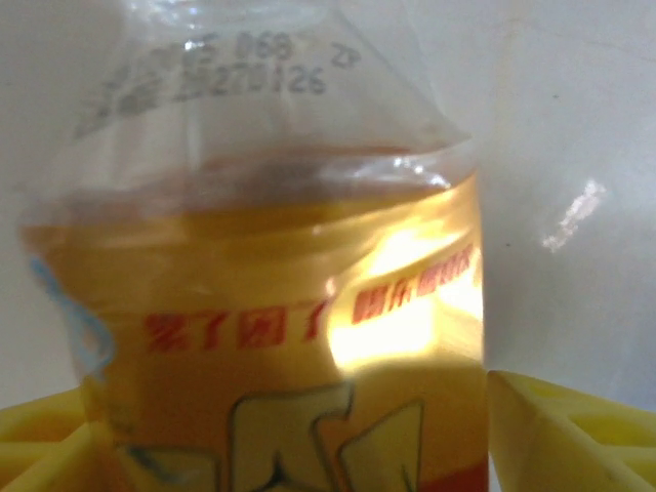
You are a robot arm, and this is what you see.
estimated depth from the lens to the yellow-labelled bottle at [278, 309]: 2.1 in
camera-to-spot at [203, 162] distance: 3.0 in
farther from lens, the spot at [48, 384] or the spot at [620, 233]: the spot at [48, 384]
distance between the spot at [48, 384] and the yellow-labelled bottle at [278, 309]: 3.6 in
